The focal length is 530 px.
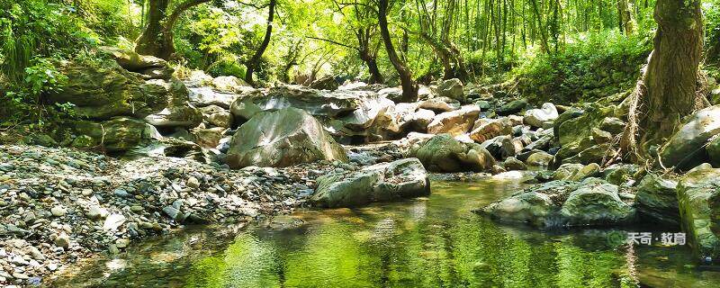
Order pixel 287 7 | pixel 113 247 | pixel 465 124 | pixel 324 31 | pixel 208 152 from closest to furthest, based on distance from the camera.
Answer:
1. pixel 113 247
2. pixel 208 152
3. pixel 465 124
4. pixel 287 7
5. pixel 324 31

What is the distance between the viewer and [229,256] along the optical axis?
4.79 meters

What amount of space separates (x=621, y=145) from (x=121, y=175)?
25.0 feet

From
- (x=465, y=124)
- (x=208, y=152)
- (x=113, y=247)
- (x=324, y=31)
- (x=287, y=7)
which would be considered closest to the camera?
(x=113, y=247)

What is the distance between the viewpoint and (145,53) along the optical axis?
16203 mm

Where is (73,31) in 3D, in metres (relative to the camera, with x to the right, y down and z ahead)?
(-4.58, -1.80, 8.40)

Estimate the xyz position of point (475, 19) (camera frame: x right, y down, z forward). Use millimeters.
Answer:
(5309, -5722, 24156)

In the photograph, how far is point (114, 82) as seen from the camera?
387 inches

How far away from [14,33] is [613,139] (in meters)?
9.28

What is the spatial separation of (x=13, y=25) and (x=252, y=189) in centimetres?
400

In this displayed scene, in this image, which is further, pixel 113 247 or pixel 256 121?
pixel 256 121

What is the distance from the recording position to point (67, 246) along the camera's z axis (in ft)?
15.2

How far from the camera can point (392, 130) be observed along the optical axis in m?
15.8

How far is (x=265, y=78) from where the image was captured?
27.2 meters

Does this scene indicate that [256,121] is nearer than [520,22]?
Yes

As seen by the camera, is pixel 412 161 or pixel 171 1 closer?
pixel 412 161

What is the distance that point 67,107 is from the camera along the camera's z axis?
8.27 metres

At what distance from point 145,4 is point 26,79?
16.5 metres

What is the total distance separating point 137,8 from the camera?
22.3 m

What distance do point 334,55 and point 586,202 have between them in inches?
1070

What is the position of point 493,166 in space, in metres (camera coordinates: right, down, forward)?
(2.62, 0.43, 10.32)

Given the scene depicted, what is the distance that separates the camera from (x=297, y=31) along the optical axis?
22.4 metres

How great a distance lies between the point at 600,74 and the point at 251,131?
1144 centimetres
